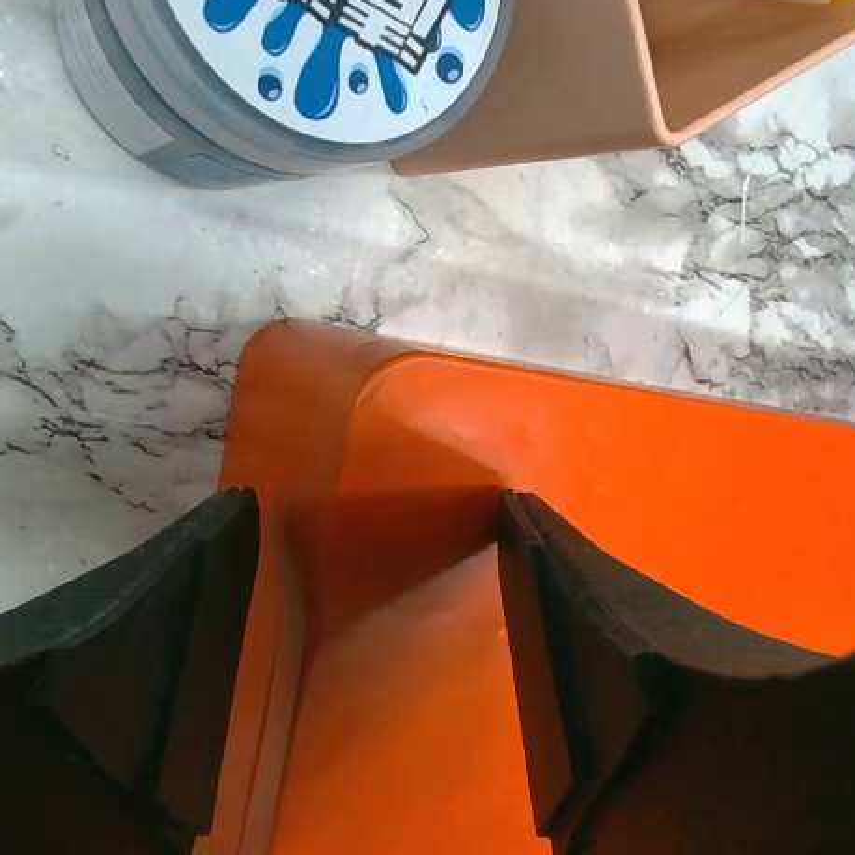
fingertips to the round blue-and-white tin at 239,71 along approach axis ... 0.024 meters.
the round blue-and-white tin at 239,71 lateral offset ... Left: 0.018 meters.
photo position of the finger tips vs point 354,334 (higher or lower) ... Lower.
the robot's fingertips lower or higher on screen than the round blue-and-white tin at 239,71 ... Lower.
